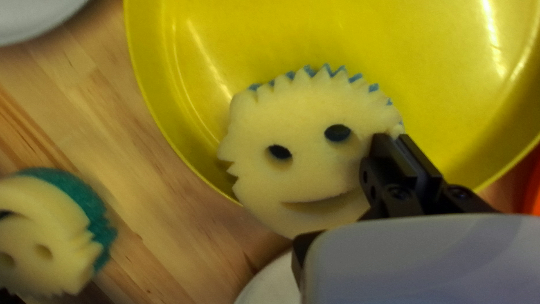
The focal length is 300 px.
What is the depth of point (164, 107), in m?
0.20
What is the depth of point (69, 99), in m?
0.22
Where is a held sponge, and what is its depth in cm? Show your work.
Location: (307, 115)
Edge pixels: (235, 176), (402, 119)
Size in the image = √((402 − 235)² + (176 − 119)²) = 176 px
Actual size ≈ 9.3 cm
Depth = focal length × actual size / size in the image = 300 × 9.3 / 176 = 15.9 cm
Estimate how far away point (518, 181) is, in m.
0.20
